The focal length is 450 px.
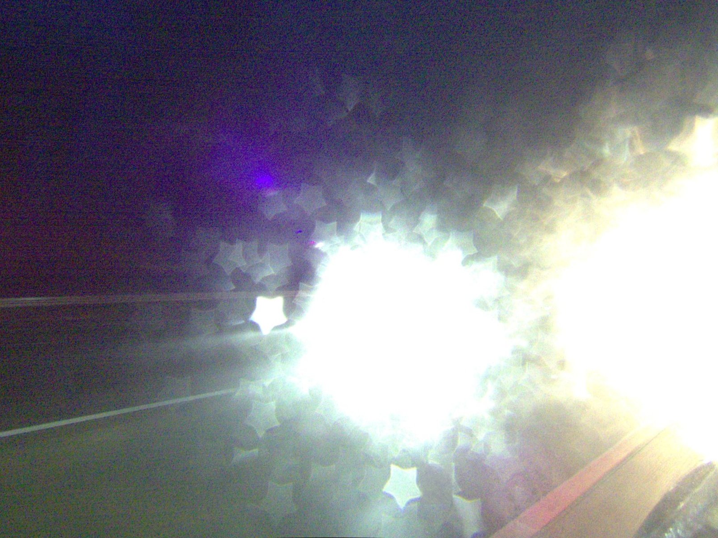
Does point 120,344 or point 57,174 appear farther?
point 57,174

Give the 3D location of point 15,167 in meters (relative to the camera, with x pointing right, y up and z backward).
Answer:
(-17.89, 5.06, -21.99)

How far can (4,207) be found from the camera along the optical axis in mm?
22964

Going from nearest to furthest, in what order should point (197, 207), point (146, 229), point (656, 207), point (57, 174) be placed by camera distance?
point (197, 207), point (57, 174), point (146, 229), point (656, 207)

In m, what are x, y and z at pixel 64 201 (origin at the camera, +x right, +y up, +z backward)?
(-24.36, 5.39, -35.26)

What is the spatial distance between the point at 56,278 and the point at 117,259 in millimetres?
13592

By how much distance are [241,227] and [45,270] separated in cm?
1954

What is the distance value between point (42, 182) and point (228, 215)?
55.7 ft

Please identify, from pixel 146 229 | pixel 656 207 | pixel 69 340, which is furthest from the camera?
pixel 656 207

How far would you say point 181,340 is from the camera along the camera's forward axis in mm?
9027

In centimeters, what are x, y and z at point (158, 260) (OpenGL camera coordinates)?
(-1311, 54, -2824)

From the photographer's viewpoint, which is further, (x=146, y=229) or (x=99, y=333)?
(x=146, y=229)

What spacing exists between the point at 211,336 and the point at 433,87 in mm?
9280

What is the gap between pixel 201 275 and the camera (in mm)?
27645

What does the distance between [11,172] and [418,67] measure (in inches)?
1100

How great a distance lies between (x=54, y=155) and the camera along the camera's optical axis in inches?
1357

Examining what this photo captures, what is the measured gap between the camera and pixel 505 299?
4.82 meters

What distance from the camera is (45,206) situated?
3422 cm

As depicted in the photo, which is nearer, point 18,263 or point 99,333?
point 99,333

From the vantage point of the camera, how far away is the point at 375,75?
1162 millimetres

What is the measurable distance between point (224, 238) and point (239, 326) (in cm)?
2093

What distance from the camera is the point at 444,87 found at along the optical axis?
3.51 feet

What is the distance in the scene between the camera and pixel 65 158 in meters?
35.1
